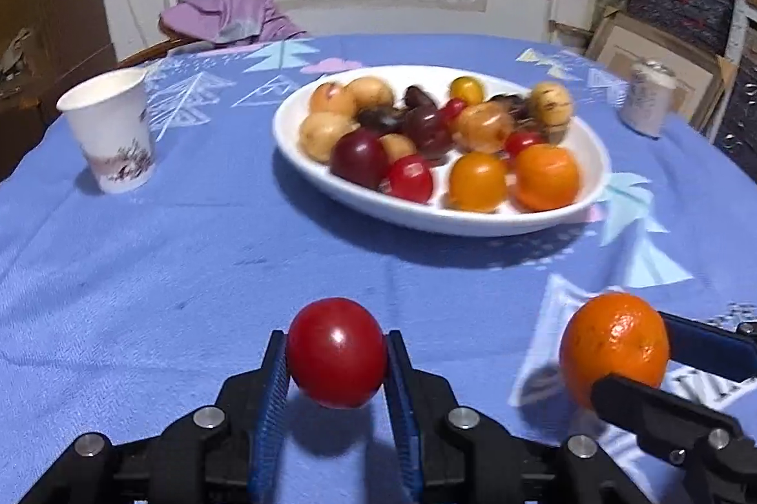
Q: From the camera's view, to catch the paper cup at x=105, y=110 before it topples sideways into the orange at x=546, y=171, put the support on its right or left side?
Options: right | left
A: right
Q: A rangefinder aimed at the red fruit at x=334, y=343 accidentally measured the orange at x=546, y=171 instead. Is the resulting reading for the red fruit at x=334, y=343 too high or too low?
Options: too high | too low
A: too high
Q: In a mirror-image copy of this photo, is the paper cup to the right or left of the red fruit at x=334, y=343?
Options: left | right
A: right
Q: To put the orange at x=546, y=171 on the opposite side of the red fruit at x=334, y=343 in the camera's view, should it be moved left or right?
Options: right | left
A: left
